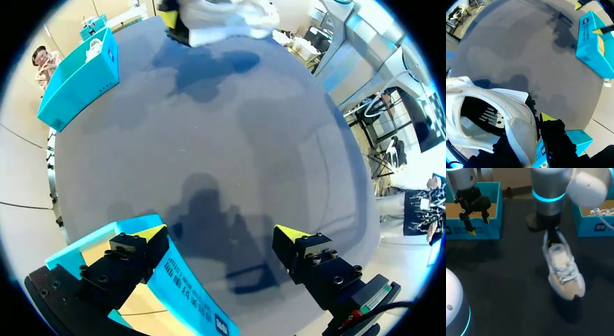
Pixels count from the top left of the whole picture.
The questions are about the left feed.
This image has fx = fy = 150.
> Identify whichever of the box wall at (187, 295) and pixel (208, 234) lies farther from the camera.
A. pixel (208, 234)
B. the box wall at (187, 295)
A. pixel (208, 234)
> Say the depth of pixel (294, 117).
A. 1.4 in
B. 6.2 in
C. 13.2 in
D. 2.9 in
C. 13.2 in
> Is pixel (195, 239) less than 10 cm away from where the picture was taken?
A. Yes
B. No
B. No
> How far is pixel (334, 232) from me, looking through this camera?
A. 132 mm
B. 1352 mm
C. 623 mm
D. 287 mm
D. 287 mm
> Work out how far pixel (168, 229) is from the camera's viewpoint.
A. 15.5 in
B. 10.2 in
B. 10.2 in
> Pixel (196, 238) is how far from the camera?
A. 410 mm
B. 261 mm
B. 261 mm
